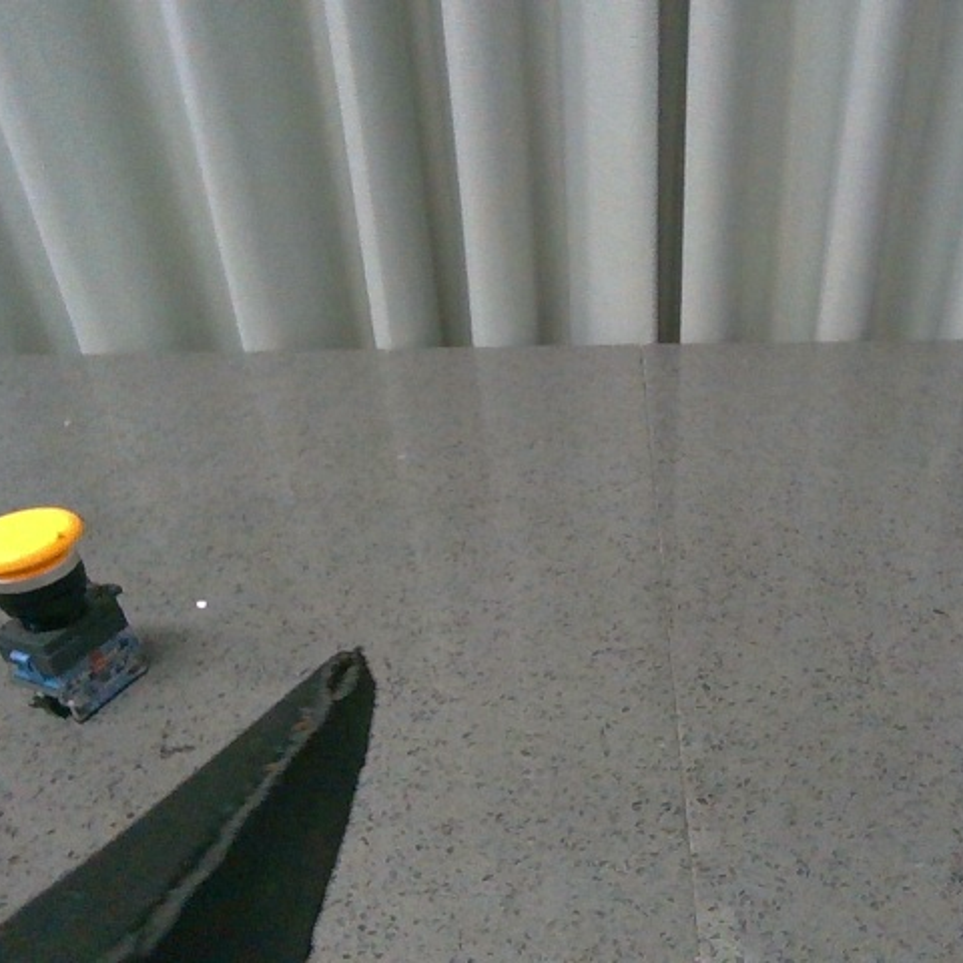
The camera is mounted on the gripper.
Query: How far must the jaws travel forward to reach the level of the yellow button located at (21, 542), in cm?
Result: About 15.5 centimetres, forward only.
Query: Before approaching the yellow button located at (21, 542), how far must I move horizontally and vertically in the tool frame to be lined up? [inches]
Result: Go 8.3 inches left and 3.4 inches down.
